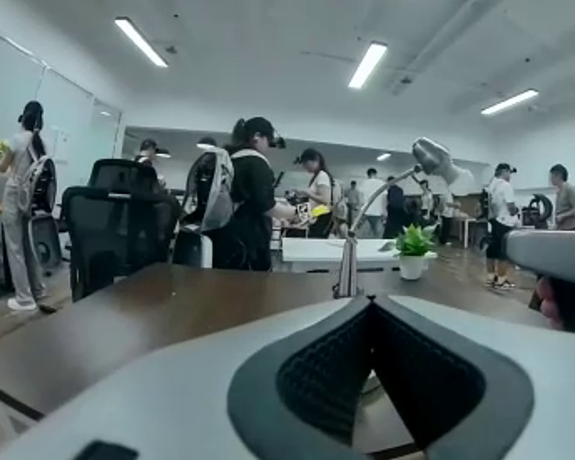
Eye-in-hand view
[request] The surface at (196, 107) vs the lamp at (348, 251): is the first one nearer the camera? (Y/N)
[reply] N
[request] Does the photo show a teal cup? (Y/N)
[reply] N
